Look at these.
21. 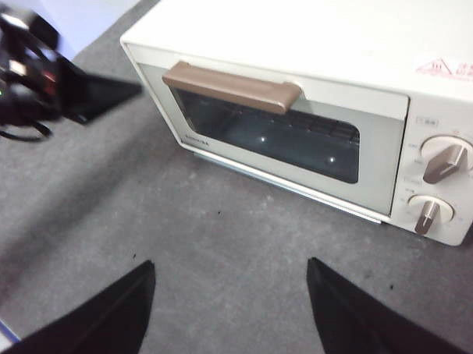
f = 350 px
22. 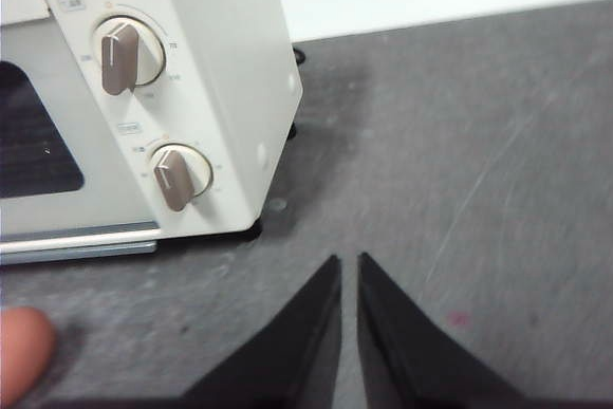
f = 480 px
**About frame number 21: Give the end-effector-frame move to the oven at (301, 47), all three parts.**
right 5.6 cm; up 7.4 cm; forward 19.8 cm

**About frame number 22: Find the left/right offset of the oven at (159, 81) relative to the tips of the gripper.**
left 10.0 cm

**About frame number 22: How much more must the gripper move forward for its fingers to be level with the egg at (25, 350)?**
9.5 cm

